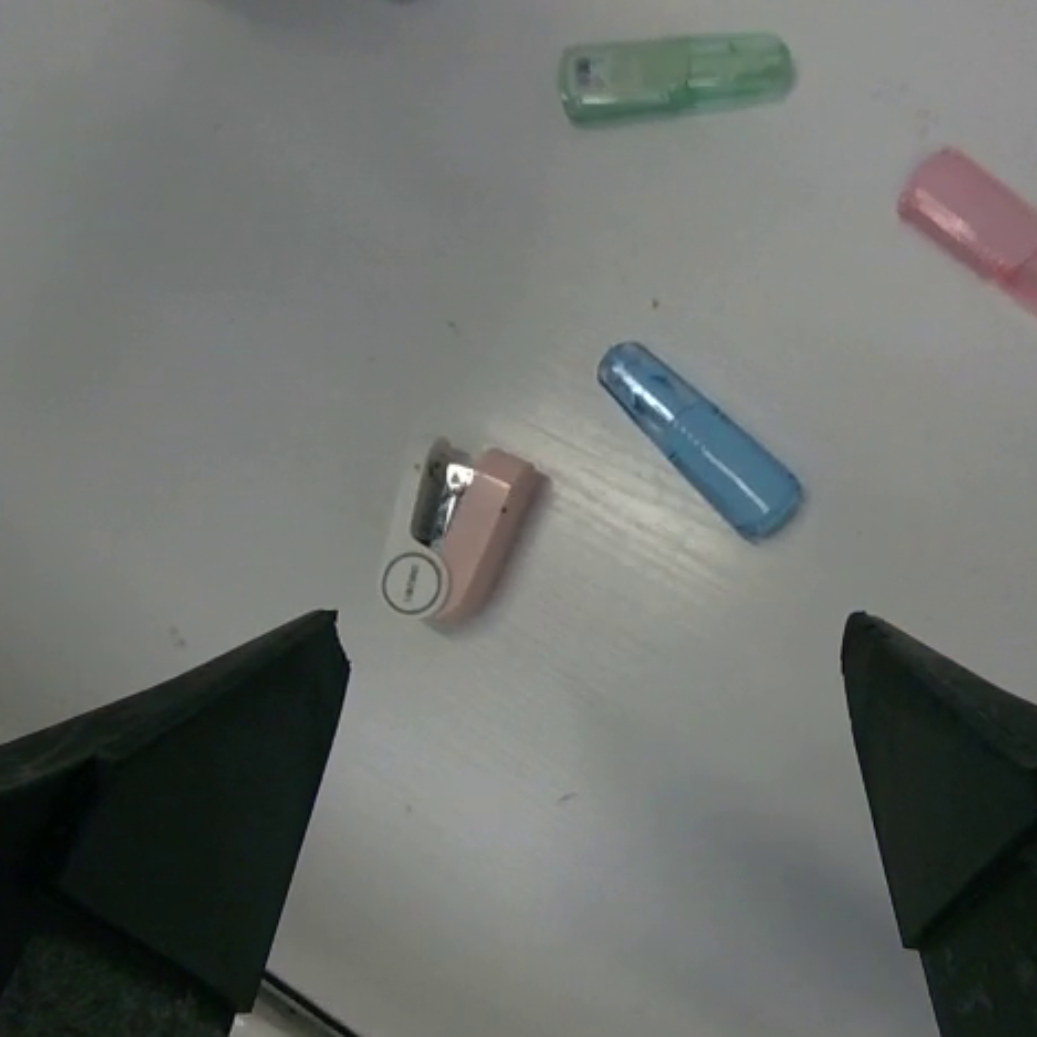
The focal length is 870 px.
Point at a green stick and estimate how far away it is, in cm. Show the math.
Pixel: (677, 74)
Endpoints: (558, 89), (792, 59)
Apparent span = sqrt((792 - 558)^2 + (89 - 59)^2) = 236 px
Actual span ≈ 8.7 cm
Distance from the camera = focal length * actual span / apparent span = 870 * 8.7 / 236 = 32.1 cm
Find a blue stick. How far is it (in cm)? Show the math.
Pixel: (699, 438)
Endpoints: (611, 348), (786, 523)
Apparent span = sqrt((786 - 611)^2 + (523 - 348)^2) = 247 px
Actual span ≈ 8.7 cm
Distance from the camera = focal length * actual span / apparent span = 870 * 8.7 / 247 = 30.6 cm
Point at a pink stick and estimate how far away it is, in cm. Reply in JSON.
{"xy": [1009, 246], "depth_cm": 28.7}
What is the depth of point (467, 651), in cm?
31.2
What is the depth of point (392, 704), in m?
0.314
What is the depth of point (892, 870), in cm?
12.3
